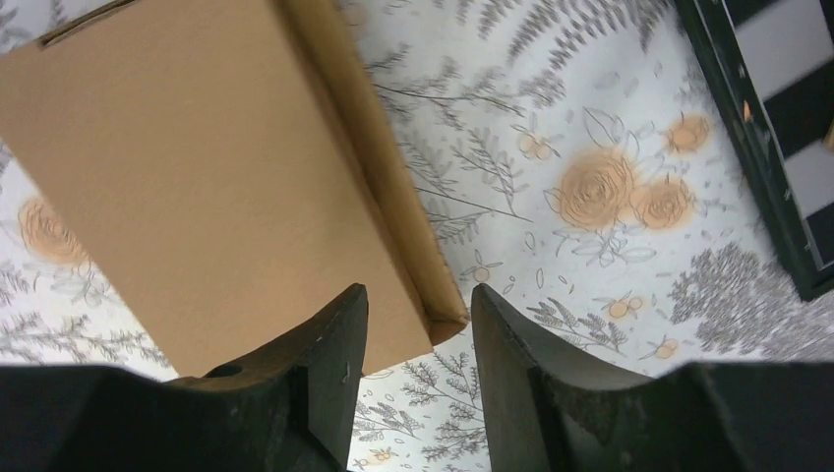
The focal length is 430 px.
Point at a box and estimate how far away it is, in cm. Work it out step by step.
Position in the image: (233, 197)
Endpoints: (91, 254), (387, 127)
Size in the image = sqrt((387 - 91)^2 + (254 - 127)^2) = 322 px
Real size ≈ 15.1 cm
Distance = focal length * real size / size in the image = 430 * 15.1 / 322 = 20.2 cm
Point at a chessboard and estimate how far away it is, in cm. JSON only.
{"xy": [762, 39], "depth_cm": 19.0}
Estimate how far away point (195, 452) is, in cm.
4.6
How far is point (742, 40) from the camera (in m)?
0.190
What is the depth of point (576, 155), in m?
0.225
